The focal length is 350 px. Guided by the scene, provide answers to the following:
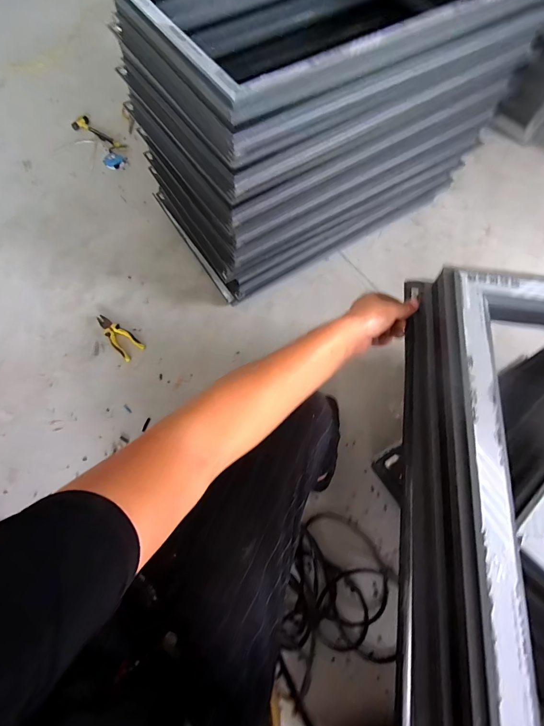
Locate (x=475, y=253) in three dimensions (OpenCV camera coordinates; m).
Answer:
(0.716, -0.385, 1.228)

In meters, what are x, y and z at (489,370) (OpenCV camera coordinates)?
(0.226, 0.008, 0.366)

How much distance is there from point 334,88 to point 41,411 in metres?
1.068

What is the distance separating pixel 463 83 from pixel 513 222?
24.05 inches

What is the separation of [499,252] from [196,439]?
134.5 centimetres

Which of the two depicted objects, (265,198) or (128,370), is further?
(128,370)

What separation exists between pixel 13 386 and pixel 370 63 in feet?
3.879

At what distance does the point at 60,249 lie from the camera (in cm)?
122.4

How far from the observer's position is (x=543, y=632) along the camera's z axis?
52.7 cm

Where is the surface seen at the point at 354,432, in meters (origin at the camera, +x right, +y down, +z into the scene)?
(0.225, 0.191, 0.961)

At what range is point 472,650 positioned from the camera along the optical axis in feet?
0.933

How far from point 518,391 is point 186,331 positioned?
0.880 meters

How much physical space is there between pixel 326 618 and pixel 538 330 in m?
0.971

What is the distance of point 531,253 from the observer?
3.968 ft

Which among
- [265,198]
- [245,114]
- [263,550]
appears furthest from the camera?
[265,198]

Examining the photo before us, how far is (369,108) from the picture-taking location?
2.396 feet

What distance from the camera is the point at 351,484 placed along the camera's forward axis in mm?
921

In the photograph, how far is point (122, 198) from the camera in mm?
1321

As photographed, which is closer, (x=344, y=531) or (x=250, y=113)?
(x=250, y=113)

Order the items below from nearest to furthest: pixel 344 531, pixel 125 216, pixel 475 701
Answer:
pixel 475 701 → pixel 344 531 → pixel 125 216

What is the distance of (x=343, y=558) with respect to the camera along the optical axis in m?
0.843

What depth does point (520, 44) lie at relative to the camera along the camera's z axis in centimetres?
83.4

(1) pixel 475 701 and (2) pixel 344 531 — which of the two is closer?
(1) pixel 475 701
